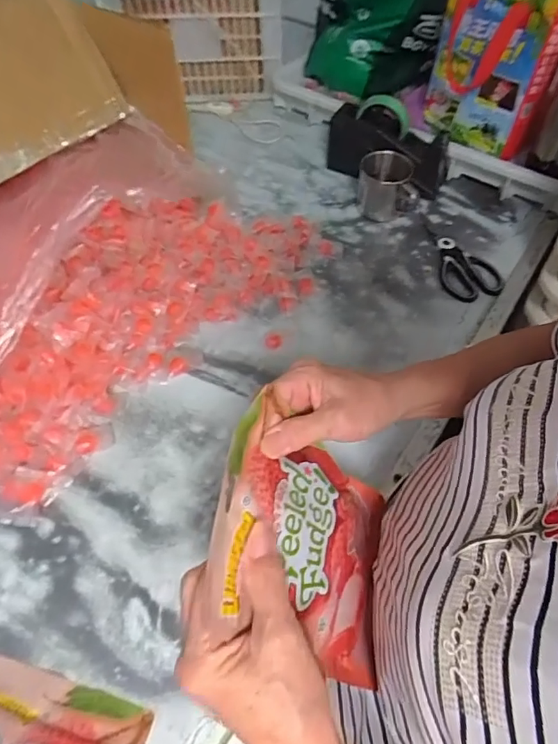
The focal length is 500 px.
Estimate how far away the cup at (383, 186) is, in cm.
81.0
